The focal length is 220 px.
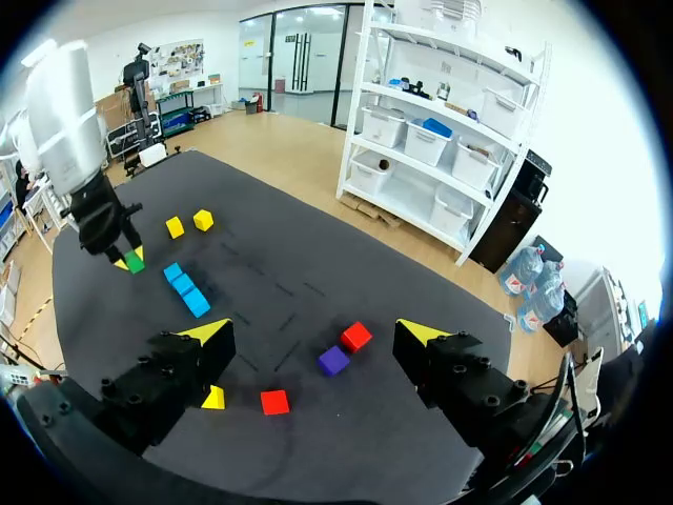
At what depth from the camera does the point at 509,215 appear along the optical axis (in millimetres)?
1099

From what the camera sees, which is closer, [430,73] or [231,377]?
[231,377]

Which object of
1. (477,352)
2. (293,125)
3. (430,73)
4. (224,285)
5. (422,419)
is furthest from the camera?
(293,125)

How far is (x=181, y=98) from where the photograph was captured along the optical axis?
2.29 m

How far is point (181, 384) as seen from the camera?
49 mm

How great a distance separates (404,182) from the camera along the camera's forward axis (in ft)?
5.80

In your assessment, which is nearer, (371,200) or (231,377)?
(231,377)

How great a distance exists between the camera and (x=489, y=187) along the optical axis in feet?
3.79

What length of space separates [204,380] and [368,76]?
2.04 m

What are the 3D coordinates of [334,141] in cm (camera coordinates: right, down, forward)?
(16.0, -133.8, 265.0)

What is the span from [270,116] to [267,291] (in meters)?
3.74

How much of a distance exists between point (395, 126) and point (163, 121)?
297.6 centimetres

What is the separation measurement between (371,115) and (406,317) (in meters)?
1.33

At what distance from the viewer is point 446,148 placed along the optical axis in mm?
1308

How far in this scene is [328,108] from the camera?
9.712ft

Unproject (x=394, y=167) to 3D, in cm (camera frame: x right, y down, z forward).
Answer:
(56.5, -60.6, 160.3)

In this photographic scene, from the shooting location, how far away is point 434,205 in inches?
53.50

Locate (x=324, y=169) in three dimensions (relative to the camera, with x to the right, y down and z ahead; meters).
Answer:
(0.019, -0.736, 2.090)

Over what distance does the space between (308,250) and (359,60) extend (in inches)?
52.95

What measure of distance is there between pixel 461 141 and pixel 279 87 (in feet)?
10.59

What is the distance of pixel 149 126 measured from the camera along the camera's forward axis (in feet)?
5.73

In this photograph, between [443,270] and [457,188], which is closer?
[457,188]

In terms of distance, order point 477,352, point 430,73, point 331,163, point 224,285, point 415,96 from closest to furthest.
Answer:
point 477,352
point 224,285
point 415,96
point 430,73
point 331,163
